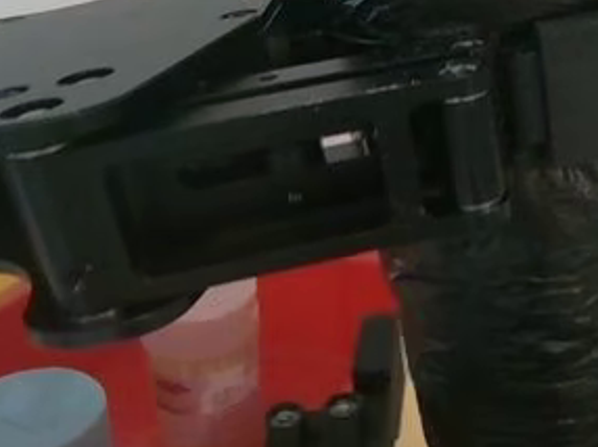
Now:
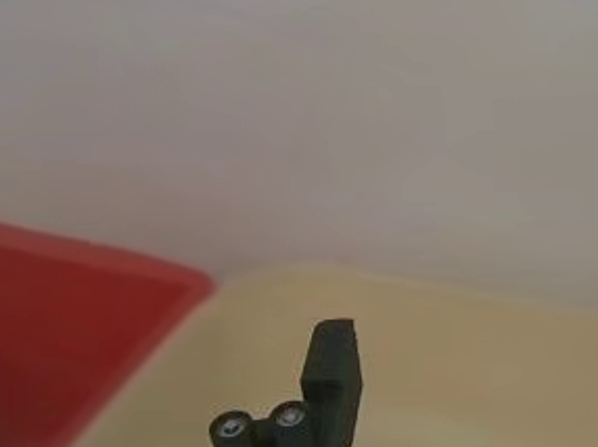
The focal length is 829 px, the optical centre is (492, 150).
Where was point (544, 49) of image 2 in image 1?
out of view
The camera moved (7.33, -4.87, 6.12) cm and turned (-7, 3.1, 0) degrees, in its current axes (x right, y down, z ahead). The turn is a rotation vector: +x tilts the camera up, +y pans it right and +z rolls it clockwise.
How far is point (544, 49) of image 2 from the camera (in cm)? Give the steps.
Same point in image 1: out of view, so can't triangulate
Depth by eye ≈ 37.2 cm
